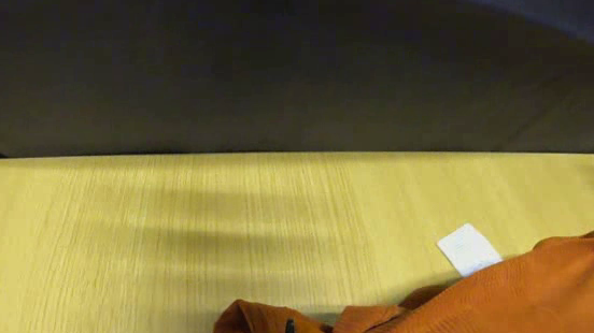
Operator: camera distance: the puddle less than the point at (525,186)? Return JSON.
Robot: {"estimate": null}
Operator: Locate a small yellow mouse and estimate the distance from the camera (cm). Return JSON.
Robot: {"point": null, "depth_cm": null}
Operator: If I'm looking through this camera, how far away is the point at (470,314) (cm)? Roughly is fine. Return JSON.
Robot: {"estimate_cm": 17}
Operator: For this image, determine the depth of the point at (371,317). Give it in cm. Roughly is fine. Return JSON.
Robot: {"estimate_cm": 17}
